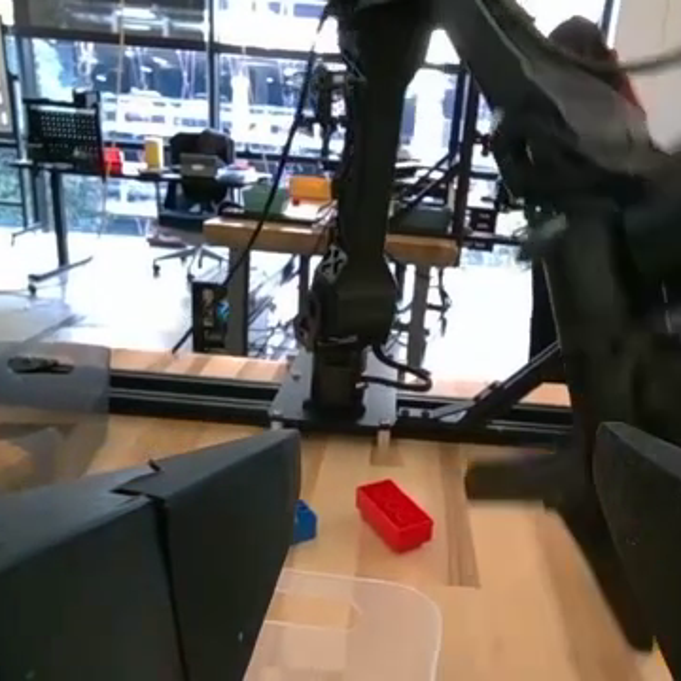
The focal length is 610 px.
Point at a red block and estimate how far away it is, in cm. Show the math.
Pixel: (390, 511)
Edge pixels: (376, 531), (410, 497)
Apparent size = √((410 − 376)² + (531 − 497)²) = 48 px
Physical size ≈ 3.9 cm
Depth = focal length × physical size / apparent size = 610 × 3.9 / 48 = 49.6 cm
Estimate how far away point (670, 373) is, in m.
0.281
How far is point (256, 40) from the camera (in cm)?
386.1
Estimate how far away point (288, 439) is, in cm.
10.1
